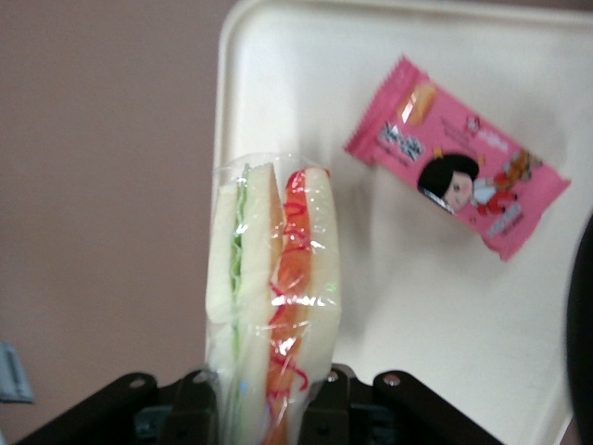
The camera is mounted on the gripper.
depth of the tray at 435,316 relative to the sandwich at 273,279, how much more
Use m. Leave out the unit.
0.132
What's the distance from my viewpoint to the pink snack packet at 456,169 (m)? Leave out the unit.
0.187
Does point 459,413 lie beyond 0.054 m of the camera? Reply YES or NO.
YES.
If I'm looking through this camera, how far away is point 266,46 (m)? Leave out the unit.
0.218
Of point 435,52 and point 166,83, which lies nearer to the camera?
point 435,52
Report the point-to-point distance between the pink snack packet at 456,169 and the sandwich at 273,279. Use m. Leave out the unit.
0.123
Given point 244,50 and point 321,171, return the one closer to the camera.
point 321,171
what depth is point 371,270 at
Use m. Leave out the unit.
0.247
